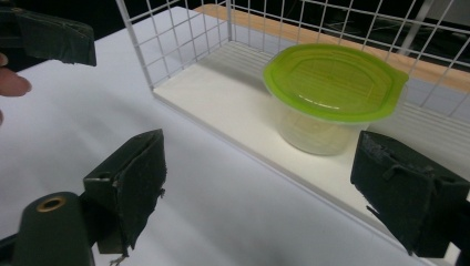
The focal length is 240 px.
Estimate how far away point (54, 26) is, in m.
0.136
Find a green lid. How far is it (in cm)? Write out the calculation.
Pixel: (328, 80)
Endpoints: (270, 61), (395, 103)
Size in pixels = √((395 − 270)² + (103 − 61)²) = 132 px
Real size ≈ 10.2 cm
Depth = focal length × real size / size in pixels = 240 × 10.2 / 132 = 18.5 cm
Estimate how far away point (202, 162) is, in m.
0.236
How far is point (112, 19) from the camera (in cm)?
56.9
